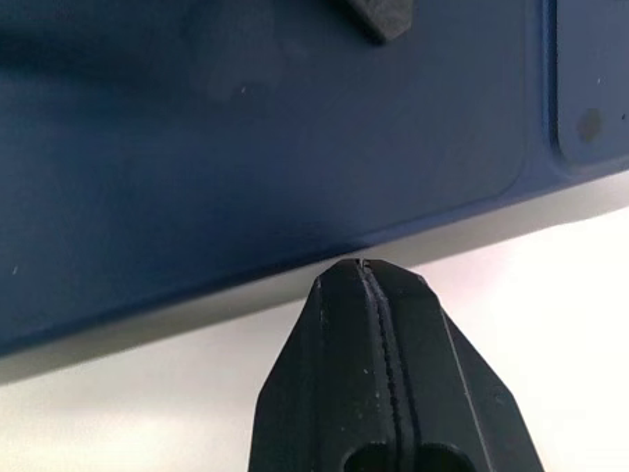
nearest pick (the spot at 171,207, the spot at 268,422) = the spot at 268,422
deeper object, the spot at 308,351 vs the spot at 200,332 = the spot at 200,332
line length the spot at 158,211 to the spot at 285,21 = 3.7cm
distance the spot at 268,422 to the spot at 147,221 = 4.2cm
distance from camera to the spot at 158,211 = 8.9cm
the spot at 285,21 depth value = 9.0cm
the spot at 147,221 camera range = 8.9cm
